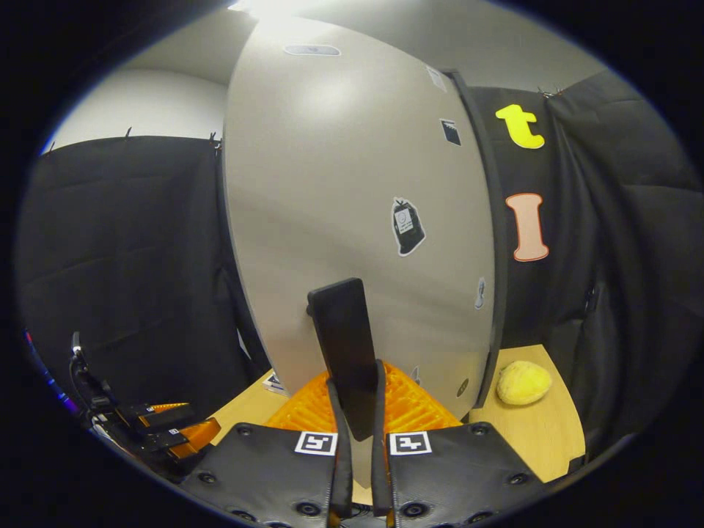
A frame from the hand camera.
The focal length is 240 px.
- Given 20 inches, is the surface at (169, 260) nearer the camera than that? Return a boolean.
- false
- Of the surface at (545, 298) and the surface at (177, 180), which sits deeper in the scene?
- the surface at (177, 180)
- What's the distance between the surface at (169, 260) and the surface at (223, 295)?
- 10 inches
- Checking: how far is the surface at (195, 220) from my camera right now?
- 28 inches
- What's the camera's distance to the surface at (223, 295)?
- 30 inches
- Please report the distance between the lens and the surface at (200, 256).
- 29 inches
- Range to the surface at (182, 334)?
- 26 inches
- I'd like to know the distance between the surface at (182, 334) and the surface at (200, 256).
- 13 inches
